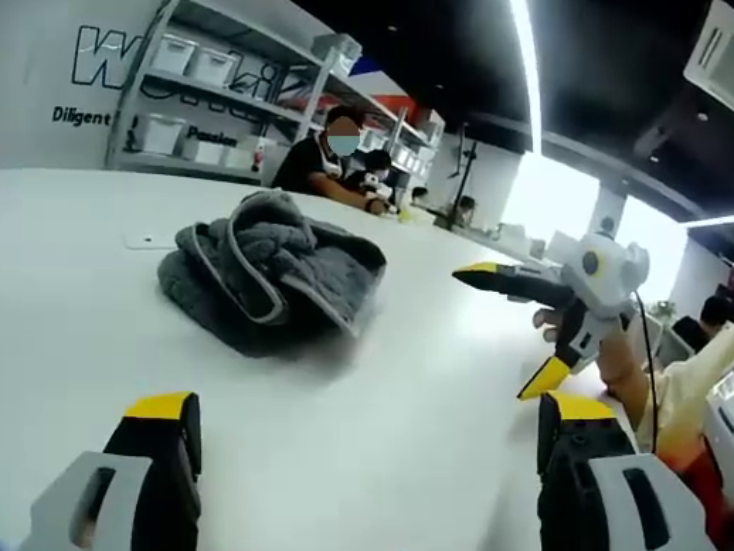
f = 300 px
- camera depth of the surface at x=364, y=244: 329 mm
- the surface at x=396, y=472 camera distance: 141 mm
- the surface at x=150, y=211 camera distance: 398 mm
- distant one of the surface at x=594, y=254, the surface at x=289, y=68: the surface at x=289, y=68
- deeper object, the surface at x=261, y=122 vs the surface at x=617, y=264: the surface at x=261, y=122
